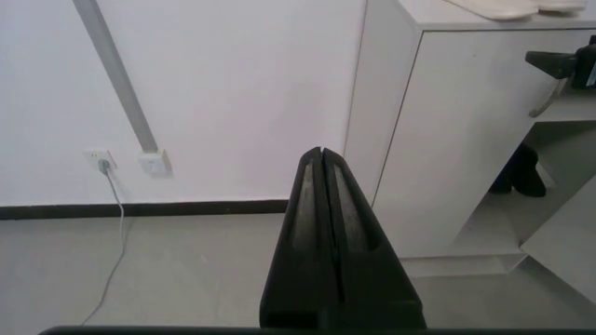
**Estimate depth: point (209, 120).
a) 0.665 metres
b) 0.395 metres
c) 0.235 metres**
a

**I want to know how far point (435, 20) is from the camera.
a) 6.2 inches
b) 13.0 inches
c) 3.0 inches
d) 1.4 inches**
b

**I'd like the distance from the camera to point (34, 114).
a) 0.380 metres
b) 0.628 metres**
b

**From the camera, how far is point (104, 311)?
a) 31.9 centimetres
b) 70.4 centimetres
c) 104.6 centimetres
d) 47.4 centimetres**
b

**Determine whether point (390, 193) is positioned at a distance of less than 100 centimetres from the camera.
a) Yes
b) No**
a

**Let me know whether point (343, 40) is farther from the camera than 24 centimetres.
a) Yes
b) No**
a

